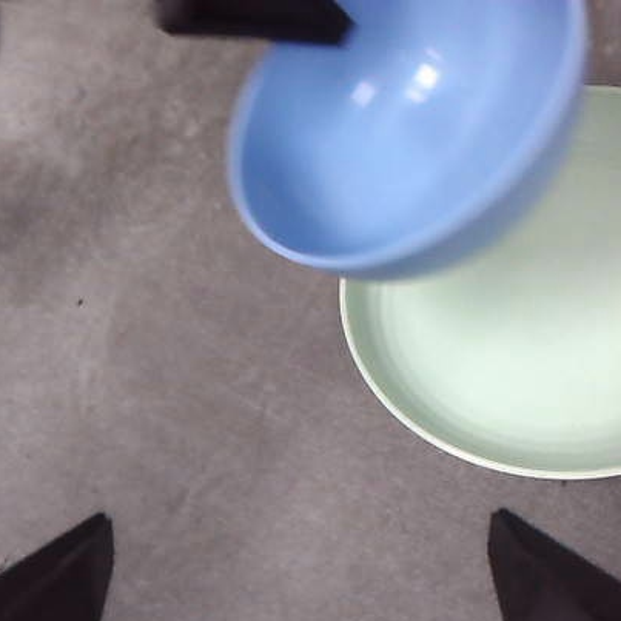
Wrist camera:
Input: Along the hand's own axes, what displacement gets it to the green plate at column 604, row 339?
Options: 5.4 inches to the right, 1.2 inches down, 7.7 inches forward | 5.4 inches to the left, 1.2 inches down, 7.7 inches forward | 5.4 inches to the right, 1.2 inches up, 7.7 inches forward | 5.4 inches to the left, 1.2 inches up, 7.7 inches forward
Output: 5.4 inches to the right, 1.2 inches down, 7.7 inches forward
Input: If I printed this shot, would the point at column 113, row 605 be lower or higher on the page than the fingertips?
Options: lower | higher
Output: lower
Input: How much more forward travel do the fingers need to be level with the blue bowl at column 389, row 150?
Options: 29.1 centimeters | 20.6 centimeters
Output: 20.6 centimeters
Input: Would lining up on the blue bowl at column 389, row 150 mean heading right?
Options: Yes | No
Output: Yes
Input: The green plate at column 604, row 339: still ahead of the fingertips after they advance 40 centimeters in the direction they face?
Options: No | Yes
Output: No
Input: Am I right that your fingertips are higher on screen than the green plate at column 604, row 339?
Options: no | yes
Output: no
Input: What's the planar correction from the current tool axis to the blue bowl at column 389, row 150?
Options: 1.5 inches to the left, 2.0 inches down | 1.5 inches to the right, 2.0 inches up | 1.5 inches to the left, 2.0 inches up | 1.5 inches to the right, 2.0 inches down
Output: 1.5 inches to the right, 2.0 inches up
